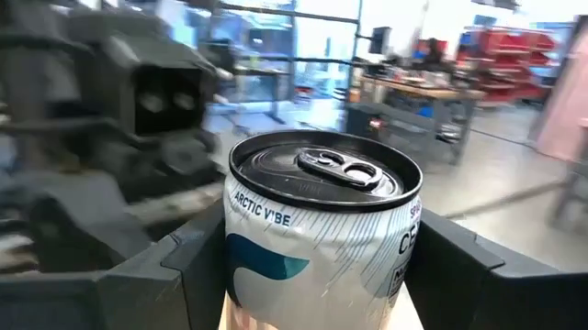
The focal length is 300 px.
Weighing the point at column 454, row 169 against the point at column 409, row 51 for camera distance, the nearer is the point at column 454, row 169.
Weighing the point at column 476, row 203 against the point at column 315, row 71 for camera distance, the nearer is the point at column 476, row 203.
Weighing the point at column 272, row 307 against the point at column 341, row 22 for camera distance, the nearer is the point at column 272, row 307.
